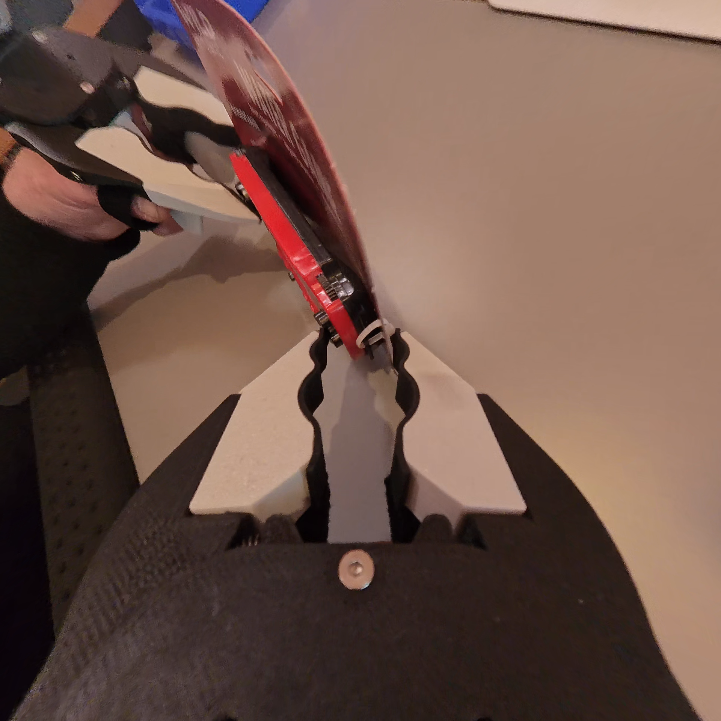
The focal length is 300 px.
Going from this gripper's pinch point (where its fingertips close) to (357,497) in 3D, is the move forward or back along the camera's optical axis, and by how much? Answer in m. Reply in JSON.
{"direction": "forward", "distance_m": 0.034}

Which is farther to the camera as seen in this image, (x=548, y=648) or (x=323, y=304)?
(x=323, y=304)

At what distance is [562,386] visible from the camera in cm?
15.9

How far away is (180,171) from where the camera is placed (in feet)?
0.600

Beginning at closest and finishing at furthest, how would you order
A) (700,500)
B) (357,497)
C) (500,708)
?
(500,708), (700,500), (357,497)

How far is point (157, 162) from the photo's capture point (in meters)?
0.182

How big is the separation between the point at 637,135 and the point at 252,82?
0.704ft

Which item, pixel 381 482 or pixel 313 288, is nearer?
pixel 313 288

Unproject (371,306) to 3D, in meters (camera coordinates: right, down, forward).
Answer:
(0.005, -0.024, 0.135)

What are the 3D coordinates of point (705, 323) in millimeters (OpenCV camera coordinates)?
(162, -18, 142)

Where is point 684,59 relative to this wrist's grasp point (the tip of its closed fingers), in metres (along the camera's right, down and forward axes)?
(0.191, -0.163, 0.026)

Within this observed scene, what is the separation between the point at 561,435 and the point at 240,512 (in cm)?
15.6

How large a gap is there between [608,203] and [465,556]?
21.4 cm

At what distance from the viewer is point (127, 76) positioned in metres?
0.191

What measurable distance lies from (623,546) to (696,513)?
0.102ft

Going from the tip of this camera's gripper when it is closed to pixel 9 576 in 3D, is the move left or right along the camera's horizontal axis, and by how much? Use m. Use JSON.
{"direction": "left", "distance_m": 0.298}

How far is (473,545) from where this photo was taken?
0.063m

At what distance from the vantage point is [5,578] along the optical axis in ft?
0.833

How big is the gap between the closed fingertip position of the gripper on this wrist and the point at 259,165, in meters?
0.103

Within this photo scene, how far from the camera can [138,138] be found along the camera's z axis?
0.182m

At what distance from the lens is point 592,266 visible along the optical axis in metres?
0.169

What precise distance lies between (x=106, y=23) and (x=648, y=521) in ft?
3.155

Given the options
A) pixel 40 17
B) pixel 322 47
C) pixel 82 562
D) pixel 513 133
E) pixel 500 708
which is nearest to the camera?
pixel 500 708

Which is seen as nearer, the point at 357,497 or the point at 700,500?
the point at 700,500

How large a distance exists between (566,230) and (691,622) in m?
0.190

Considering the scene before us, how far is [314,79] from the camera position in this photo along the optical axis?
0.329 m

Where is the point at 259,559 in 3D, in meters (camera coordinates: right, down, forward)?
(-0.017, 0.033, 0.051)
